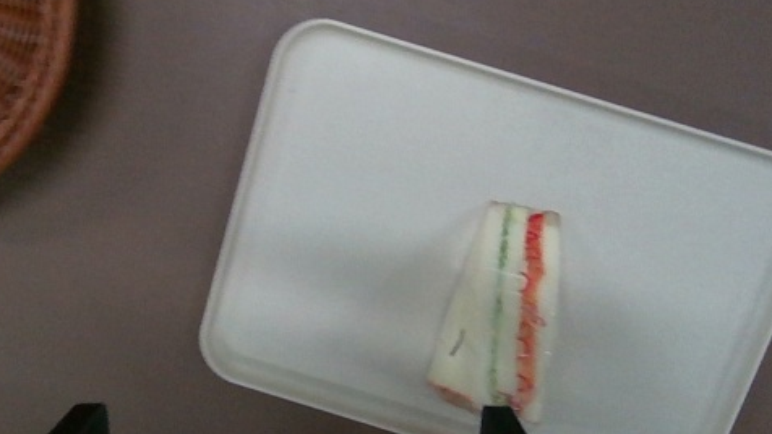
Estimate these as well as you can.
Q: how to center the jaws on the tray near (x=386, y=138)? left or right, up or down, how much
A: 4.1 centimeters right / 5.6 centimeters up.
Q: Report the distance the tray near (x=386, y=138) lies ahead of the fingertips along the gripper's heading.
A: Approximately 27.7 centimeters.
